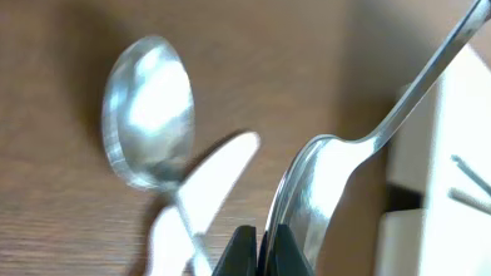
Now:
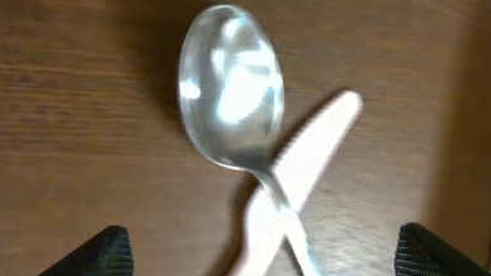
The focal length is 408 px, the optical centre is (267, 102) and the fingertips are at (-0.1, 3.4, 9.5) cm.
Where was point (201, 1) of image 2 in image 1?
[127, 45]
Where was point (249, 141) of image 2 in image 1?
[163, 156]
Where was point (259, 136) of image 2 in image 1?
[172, 152]
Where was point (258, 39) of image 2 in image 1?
[178, 63]
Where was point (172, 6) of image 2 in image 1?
[103, 48]
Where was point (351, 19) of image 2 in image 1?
[248, 76]
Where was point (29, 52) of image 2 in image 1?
out of view
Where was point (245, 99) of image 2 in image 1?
[163, 110]
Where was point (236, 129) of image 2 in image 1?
[152, 142]
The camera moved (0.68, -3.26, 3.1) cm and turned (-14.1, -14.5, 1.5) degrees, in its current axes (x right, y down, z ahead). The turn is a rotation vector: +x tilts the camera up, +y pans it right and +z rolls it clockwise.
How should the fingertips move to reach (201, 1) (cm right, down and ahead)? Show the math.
Match in image 1: (127, 45)
Lens distortion: small
With the camera's turn undone = (127, 45) rotated by (14.1, 14.5, -1.5) degrees = (228, -55)
Disparity in y = -55 − 1 = -56 px
Pixels from centre = -55 − 102 = -157 px
Depth = (focal length × move down − pixels from centre × move ahead) / disparity = (408 × (-3.26) − (-157) × 3.1) / (-56) = (-1330.08 − (-486.7)) / (-56) = -843.38 / (-56) = 15.1 cm
Right of the camera = (x − centre x) × depth / focal length = (201 − 267) × 15.1 / 408 = -2.4 cm
Down from the camera = (y − centre y) × depth / focal length = (1 − 102) × 15.1 / 408 = -3.7 cm
From the fingertips = (right, down, depth) − fingertips = (-2.4, -3.7, 15.1) − (-0.1, 3.4, 9.5) = (-2.3, -7.1, 5.6) cm
Between the fingers? no
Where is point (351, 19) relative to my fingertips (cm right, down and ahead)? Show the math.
Match in image 1: (248, 76)
Lens distortion: small
With the camera's turn undone = (248, 76) rotated by (14.1, 14.5, -1.5) degrees = (353, -32)
Disparity in y = -32 − 19 = -51 px
Pixels from centre = -32 − 102 = -134 px
Depth = (focal length × move down − pixels from centre × move ahead) / disparity = (408 × (-3.26) − (-134) × 3.1) / (-51) = (-1330.08 − (-415.4)) / (-51) = -914.68 / (-51) = 17.9 cm
Right of the camera = (x − centre x) × depth / focal length = (351 − 267) × 17.9 / 408 = 3.7 cm
Down from the camera = (y − centre y) × depth / focal length = (19 − 102) × 17.9 / 408 = -3.6 cm
From the fingertips = (right, down, depth) − fingertips = (3.7, -3.6, 17.9) − (-0.1, 3.4, 9.5) = (3.8, -7.0, 8.4) cm
Between the fingers? no
